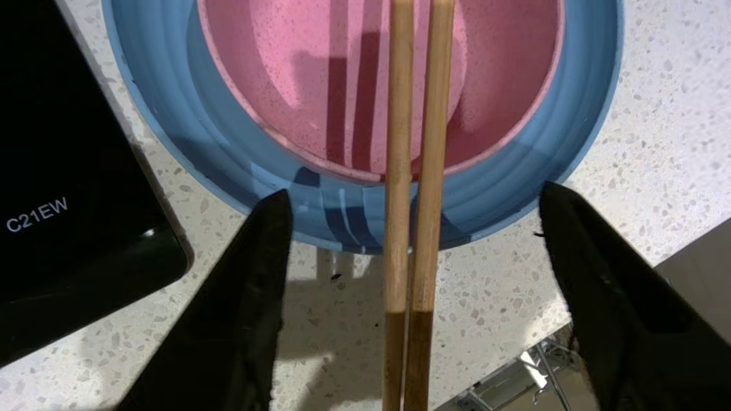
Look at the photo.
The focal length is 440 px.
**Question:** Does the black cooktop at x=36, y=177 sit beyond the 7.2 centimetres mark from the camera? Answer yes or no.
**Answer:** yes

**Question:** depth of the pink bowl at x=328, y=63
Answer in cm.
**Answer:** 18.8 centimetres

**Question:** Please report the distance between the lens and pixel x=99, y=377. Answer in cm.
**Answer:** 16.9 centimetres

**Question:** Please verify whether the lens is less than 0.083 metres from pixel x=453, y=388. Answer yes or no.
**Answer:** no

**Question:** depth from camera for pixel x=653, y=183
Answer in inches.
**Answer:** 8.4 inches

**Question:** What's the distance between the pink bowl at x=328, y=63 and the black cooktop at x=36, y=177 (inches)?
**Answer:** 4.7 inches

